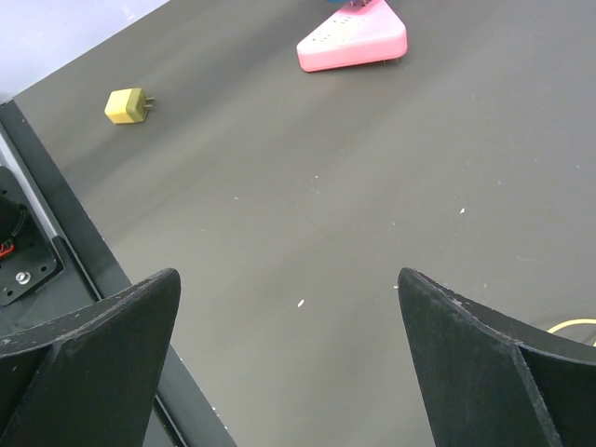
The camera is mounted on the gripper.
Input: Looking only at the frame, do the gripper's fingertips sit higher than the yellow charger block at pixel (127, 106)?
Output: No.
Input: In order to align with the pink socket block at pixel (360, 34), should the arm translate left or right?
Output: The answer is right.
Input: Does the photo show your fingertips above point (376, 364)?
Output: Yes.
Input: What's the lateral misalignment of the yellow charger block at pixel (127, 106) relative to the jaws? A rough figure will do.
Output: About 0.21 meters left, I think.
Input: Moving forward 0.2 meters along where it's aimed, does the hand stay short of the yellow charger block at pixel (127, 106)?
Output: Yes
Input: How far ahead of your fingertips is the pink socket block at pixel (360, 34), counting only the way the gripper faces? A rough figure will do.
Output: Approx. 0.38 meters.
